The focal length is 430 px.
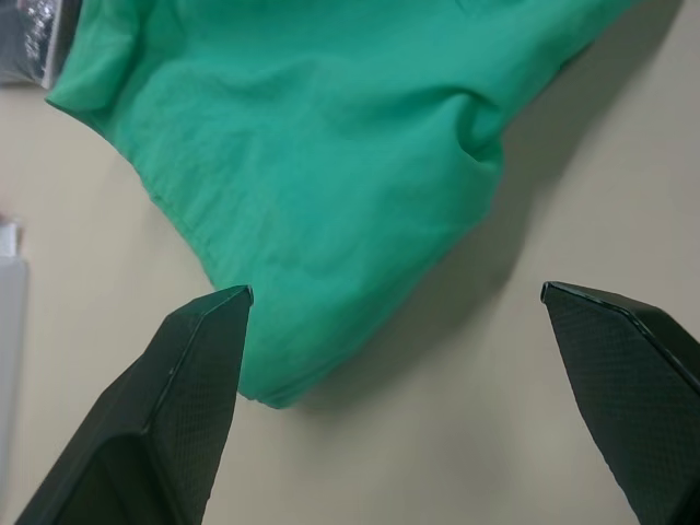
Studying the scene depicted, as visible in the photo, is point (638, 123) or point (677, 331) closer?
point (677, 331)

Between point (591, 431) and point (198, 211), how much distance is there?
167mm

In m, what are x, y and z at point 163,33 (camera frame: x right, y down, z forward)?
(-0.093, -0.114, 0.212)

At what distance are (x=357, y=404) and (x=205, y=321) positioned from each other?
0.105 m

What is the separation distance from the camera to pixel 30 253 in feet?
1.291

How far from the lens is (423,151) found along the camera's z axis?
0.121 metres

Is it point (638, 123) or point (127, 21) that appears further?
point (127, 21)

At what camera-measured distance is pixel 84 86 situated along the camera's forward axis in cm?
21.7

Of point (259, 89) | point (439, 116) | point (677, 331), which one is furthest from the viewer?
point (259, 89)

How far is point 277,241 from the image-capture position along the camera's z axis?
150 mm

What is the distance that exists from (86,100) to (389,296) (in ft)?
0.647

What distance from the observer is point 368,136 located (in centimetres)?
13.7

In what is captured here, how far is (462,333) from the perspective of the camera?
0.490ft

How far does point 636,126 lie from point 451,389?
104mm

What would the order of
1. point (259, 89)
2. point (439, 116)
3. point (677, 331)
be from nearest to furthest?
point (677, 331), point (439, 116), point (259, 89)

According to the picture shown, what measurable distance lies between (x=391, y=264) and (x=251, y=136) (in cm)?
9.3

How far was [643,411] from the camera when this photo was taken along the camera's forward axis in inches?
2.67

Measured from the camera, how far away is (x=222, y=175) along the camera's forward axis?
183 millimetres

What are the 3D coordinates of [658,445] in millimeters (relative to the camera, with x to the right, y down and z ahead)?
(47, 28, 65)

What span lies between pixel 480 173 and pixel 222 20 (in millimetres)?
154

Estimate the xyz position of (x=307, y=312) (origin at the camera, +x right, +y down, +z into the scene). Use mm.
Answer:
(-13, 15, 132)

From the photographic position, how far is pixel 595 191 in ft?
0.450

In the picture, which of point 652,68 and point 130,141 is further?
point 130,141
